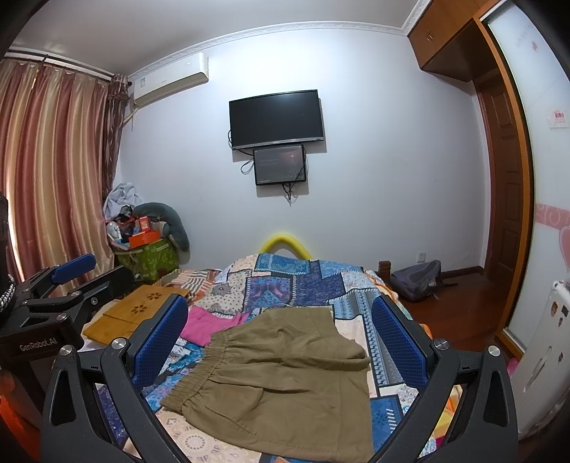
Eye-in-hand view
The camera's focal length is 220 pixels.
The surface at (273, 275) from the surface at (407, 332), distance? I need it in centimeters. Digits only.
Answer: 88.9
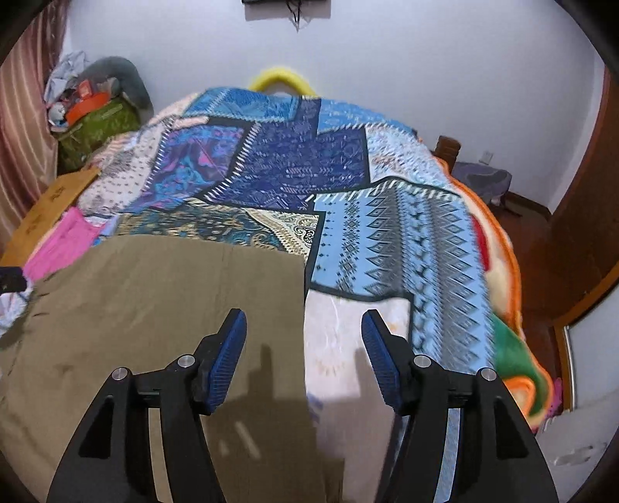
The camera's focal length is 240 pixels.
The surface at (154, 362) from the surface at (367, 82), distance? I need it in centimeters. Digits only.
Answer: 130.7
